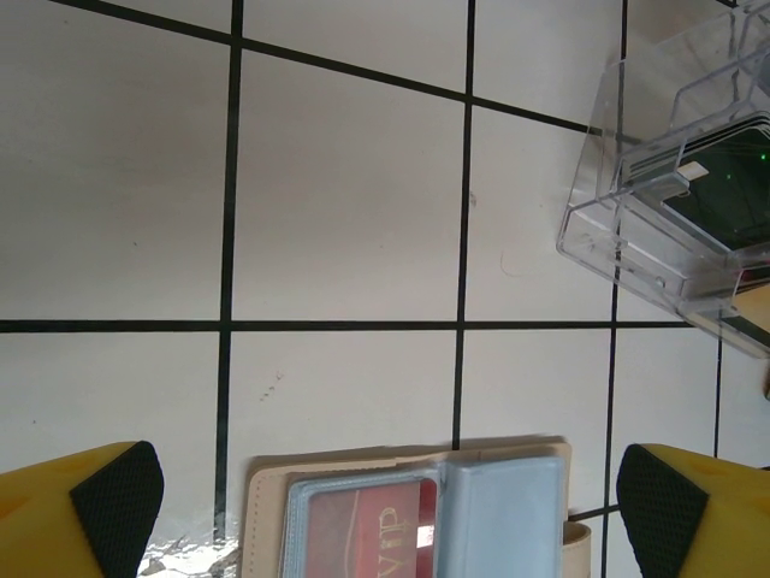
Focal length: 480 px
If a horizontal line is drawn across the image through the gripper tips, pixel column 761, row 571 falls below it.
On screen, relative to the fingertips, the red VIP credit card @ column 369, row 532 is lower.
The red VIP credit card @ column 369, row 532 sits 4.2 inches from the gripper's fingertips.
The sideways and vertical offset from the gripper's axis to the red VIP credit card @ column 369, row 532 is 0.3 inches left and 3.6 inches down.
